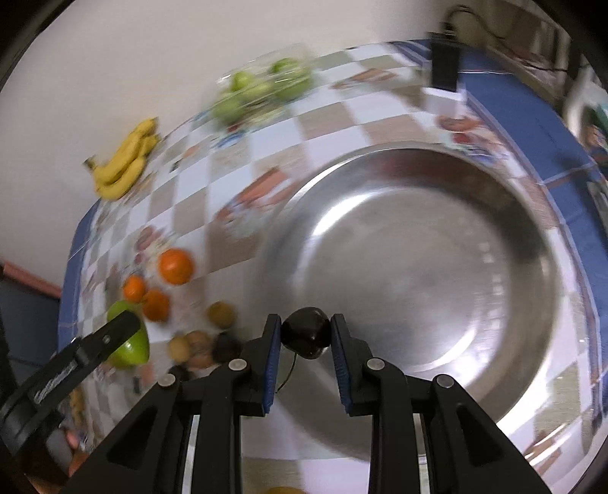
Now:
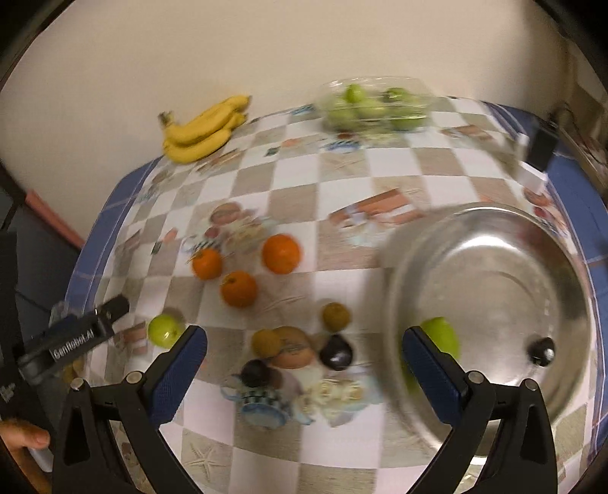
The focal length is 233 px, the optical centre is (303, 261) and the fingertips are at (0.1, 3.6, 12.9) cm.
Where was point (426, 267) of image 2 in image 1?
[299, 243]
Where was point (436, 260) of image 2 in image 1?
[313, 232]
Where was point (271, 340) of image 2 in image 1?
[182, 346]
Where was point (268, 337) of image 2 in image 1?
[180, 344]
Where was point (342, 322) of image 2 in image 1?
[227, 318]
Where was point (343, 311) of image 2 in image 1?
[222, 308]
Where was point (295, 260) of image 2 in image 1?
[186, 269]
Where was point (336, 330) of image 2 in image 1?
[225, 327]
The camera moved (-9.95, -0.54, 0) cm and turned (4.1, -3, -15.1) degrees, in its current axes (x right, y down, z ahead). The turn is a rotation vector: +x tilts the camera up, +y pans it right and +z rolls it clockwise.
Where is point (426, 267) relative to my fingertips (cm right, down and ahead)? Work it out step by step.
Match in image 1: (299, 243)
Lens distortion: too large to triangulate
Depth ≈ 18.7 cm
Right of the camera ≈ 11.0 cm
Down from the camera ≈ 0.5 cm
From the fingertips = (right, down, depth) − fingertips = (11.0, 0.5, 18.7) − (0.1, 3.6, 12.9) = (10.9, -3.1, 5.8) cm
Between the fingers? no
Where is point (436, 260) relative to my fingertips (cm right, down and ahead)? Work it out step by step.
Match in image 1: (313, 232)
Lens distortion: too large to triangulate
Depth ≈ 18.9 cm
Right of the camera ≈ 12.3 cm
Down from the camera ≈ -0.1 cm
From the fingertips = (right, down, depth) − fingertips = (12.3, -0.1, 18.9) − (0.1, 3.6, 12.9) = (12.2, -3.7, 6.0) cm
Between the fingers? no
